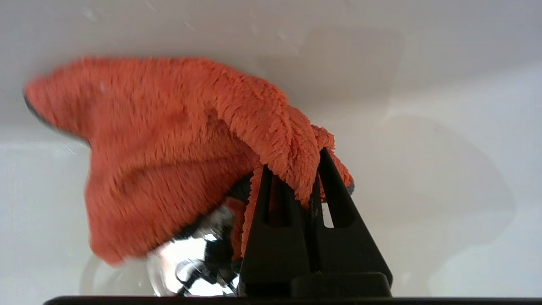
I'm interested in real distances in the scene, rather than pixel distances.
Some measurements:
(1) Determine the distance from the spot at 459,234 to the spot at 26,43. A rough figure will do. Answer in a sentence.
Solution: The Euclidean distance from the spot at 459,234 to the spot at 26,43 measures 27 centimeters.
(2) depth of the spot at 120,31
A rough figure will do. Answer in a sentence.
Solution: The estimated depth of the spot at 120,31 from the camera is 13 centimeters.
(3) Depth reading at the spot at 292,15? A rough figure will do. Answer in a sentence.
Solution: The image puts the spot at 292,15 at a depth of 14 centimeters.
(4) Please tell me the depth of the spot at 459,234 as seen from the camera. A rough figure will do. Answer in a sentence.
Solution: In camera coordinates, the spot at 459,234 has a depth of 18 centimeters.
